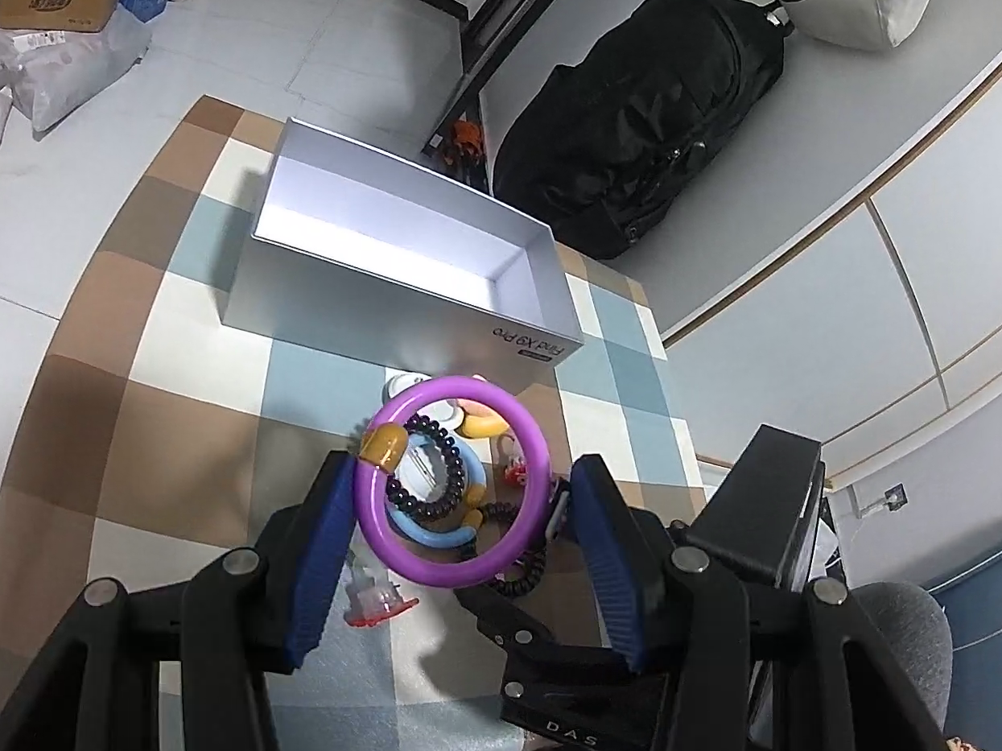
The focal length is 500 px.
I need the black backpack at pixel (599,154) at the box at pixel (353,208). Do I move it left or right in the picture? Answer in JSON. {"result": "left"}
With the camera as the reference point, is the black backpack at pixel (599,154) closer or farther than the box at pixel (353,208)? Answer in JSON. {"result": "farther"}
